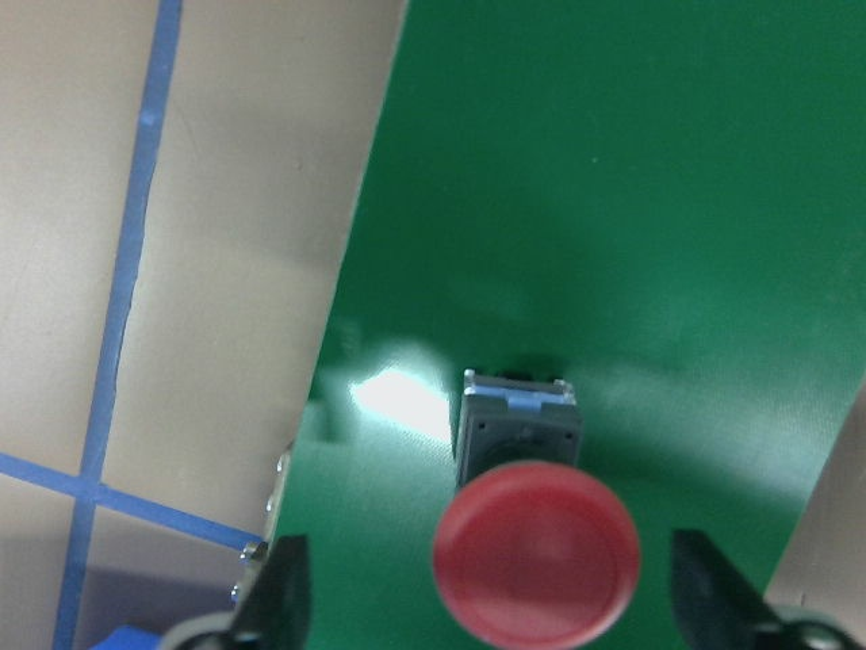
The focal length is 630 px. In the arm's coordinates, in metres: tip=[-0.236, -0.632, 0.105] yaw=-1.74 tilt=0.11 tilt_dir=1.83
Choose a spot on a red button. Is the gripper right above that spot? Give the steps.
Red button: pixel (536, 549)
Where the gripper would land: (485, 552)
Error right in the picture ≈ 0.012 m
Error up in the picture ≈ 0.005 m
Picture right, in the arm's axes = (cos(yaw), sin(yaw)) = (cos(-1.74), sin(-1.74)) = (-0.168, -0.986)
Picture up, in the arm's axes = (-sin(yaw), cos(yaw)) = (0.986, -0.168)
Move = error right × picture right + error up × picture up = 0.012 × (-0.168, -0.986) + 0.005 × (0.986, -0.168) = (0.003, -0.013) m
Target = tip + move = (-0.236, -0.632) + (0.003, -0.013) = (-0.233, -0.645) m
Distance to move = √(0.003² + (-0.013)²) = 0.013 m
Lined up (within 0.02 m)? 0.013 < 0.02, so yes
